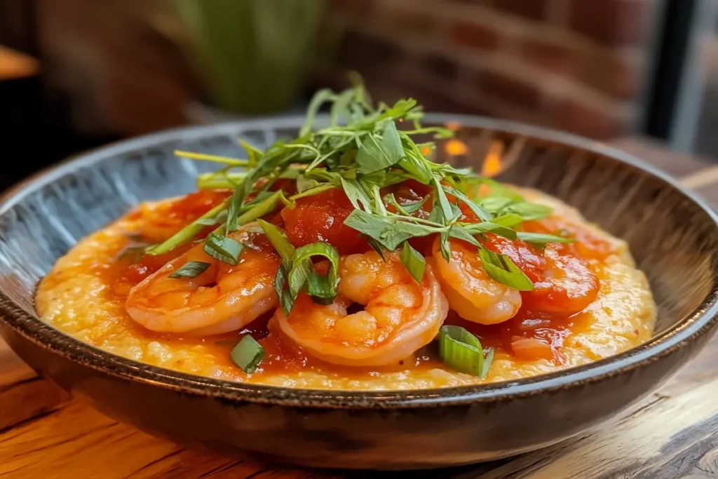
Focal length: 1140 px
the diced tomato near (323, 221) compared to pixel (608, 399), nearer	pixel (608, 399)
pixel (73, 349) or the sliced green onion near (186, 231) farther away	the sliced green onion near (186, 231)
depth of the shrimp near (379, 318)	31.3 cm
